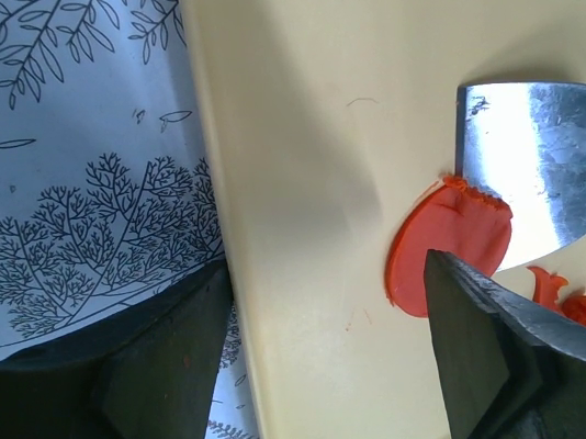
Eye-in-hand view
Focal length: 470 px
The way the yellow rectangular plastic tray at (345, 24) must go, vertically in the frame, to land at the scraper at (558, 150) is down.
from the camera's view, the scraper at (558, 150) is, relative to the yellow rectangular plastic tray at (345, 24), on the right.
